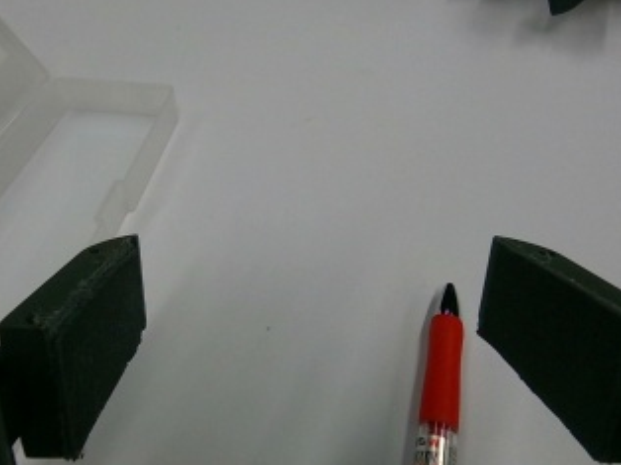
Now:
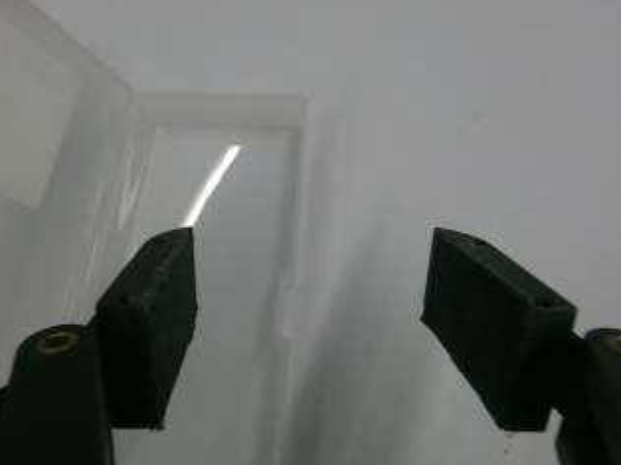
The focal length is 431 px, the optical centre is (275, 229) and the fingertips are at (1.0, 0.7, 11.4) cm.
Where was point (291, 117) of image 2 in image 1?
[161, 107]
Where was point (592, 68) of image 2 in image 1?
[399, 97]
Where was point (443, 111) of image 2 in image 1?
[280, 113]
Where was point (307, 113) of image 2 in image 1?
[174, 106]
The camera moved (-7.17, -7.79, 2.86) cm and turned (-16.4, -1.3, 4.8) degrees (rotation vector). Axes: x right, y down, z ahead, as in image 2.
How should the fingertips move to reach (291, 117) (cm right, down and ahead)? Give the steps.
Same point in image 1: (161, 107)
Lens distortion: small
With the camera's turn undone = (161, 107) rotated by (16.4, 1.3, -4.8) degrees = (140, -29)
Disparity in x = 140 - 291 = -151 px
Pixels from centre = 140 - 275 = -135 px
Depth = (focal length * move right - pixels from centre * move ahead) / disparity = (431 * (-7.17) - (-135) * 2.86) / (-151) = (-3090.27 - (-386.1)) / (-151) = -2704.17 / (-151) = 17.9 cm
Right of the camera = (x - centre x) * depth / focal length = (291 - 275) * 17.9 / 431 = 0.7 cm
Down from the camera = (y - centre y) * depth / focal length = (117 - 229) * 17.9 / 431 = -4.7 cm
Offset = (right, down, depth) - fingertips = (0.7, -4.7, 17.9) - (1.0, 0.7, 11.4) = (-0.3, -5.4, 6.5) cm
If I closed now, would that point be between the fingertips? no
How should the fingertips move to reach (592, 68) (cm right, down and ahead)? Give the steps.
Same point in image 1: (399, 97)
Lens distortion: small
With the camera's turn undone = (399, 97) rotated by (16.4, 1.3, -4.8) degrees = (410, -70)
Disparity in x = 410 - 592 = -182 px
Pixels from centre = 410 - 275 = 135 px
Depth = (focal length * move right - pixels from centre * move ahead) / disparity = (431 * (-7.17) - 135 * 2.86) / (-182) = (-3090.27 - 386.1) / (-182) = -3476.37 / (-182) = 19.1 cm
Right of the camera ≈ 14.2 cm
Down from the camera ≈ -7.3 cm
Offset = (right, down, depth) - fingertips = (14.2, -7.3, 19.1) - (1.0, 0.7, 11.4) = (13.2, -8.0, 7.7) cm
If I closed now, would that point be between the fingertips? no
